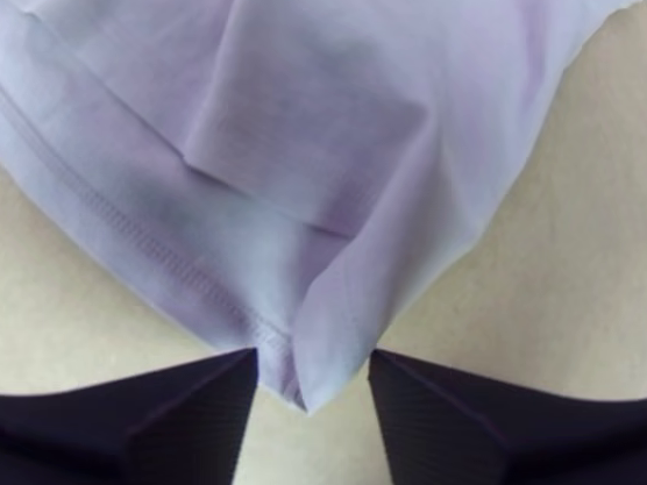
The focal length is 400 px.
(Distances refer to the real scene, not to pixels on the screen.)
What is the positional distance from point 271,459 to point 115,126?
0.12 metres

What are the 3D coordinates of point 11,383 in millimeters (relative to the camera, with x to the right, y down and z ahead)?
(-109, 48, 102)

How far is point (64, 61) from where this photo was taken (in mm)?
108

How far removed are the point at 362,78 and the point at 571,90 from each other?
4.73 inches

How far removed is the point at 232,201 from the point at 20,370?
0.314ft

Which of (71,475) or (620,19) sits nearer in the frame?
(71,475)

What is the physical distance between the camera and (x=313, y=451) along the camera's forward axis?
0.428 ft

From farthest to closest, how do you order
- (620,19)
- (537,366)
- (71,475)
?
(620,19)
(537,366)
(71,475)

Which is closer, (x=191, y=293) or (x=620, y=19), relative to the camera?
(x=191, y=293)

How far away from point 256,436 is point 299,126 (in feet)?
0.35

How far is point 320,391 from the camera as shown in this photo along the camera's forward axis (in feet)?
0.42

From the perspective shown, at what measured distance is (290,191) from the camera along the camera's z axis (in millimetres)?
127

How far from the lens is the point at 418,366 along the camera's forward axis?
0.08m

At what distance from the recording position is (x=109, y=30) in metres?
0.11

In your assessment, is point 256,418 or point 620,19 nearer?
point 256,418

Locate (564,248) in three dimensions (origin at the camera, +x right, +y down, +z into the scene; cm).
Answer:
(11.0, 0.2, 16.1)

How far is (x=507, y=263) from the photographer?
15.1cm

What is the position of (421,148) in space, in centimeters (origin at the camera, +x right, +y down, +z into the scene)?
(3.4, -3.2, 13.3)

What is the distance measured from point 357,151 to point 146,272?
78 millimetres

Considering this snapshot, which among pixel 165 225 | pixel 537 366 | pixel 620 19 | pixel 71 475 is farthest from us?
pixel 620 19

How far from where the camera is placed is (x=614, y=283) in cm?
17.2

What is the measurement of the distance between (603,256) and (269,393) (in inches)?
6.76

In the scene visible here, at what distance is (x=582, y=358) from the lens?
16.5cm
